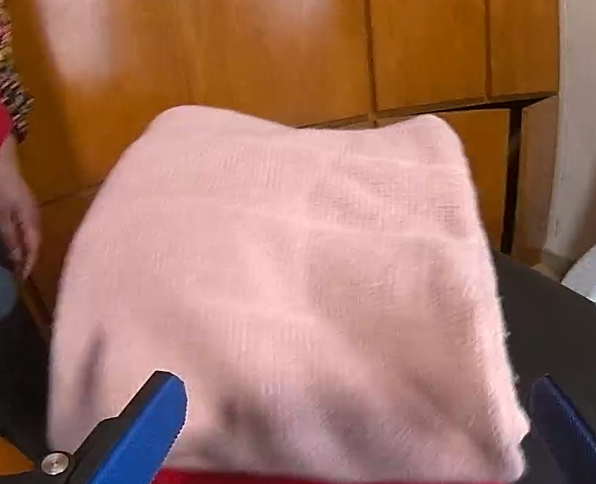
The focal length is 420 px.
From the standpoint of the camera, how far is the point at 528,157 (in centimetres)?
110.8

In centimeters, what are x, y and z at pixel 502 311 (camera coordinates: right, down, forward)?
(26.3, 9.1, 49.0)

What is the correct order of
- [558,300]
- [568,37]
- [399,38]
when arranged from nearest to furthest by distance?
[558,300] → [399,38] → [568,37]

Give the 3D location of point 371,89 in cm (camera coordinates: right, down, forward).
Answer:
(15.7, -34.2, 88.2)

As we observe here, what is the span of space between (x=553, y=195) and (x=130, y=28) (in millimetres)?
1437

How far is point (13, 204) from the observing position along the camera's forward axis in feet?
1.271

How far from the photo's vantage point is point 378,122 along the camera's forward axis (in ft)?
2.993

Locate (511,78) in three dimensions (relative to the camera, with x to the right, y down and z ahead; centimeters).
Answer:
(59.4, -47.8, 101.5)

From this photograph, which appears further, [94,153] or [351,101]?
[351,101]

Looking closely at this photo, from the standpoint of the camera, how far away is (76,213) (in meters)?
0.706

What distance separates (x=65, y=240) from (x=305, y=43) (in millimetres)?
608

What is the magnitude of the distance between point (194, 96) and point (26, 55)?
34.5cm

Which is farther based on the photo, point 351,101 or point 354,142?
point 351,101

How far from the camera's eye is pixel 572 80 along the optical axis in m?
1.101

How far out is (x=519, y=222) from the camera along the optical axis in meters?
1.186

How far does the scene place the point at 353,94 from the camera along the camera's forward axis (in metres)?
0.873

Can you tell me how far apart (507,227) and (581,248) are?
415 mm

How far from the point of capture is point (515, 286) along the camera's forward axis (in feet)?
1.749

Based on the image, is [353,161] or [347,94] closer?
[353,161]

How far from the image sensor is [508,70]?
1004 mm

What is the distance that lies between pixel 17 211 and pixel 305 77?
0.615 meters

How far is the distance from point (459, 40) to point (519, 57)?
25.3 cm

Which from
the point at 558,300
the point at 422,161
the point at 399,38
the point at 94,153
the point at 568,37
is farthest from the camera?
the point at 568,37
